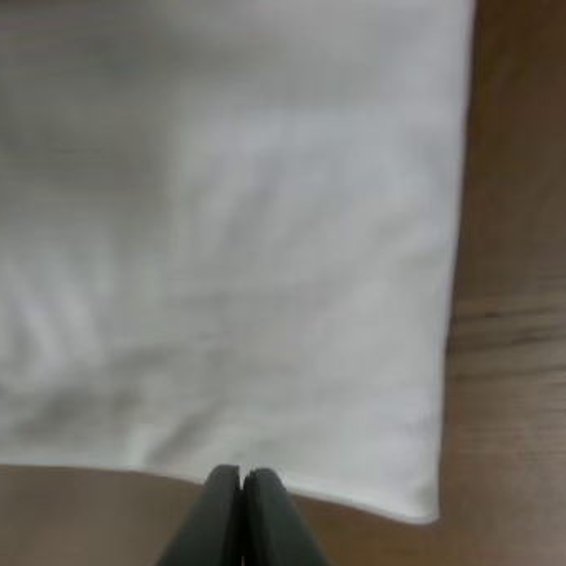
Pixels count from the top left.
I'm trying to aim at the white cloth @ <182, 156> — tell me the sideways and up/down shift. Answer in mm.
left 19 millimeters / up 42 millimeters

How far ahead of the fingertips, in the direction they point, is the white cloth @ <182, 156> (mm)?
95 millimeters

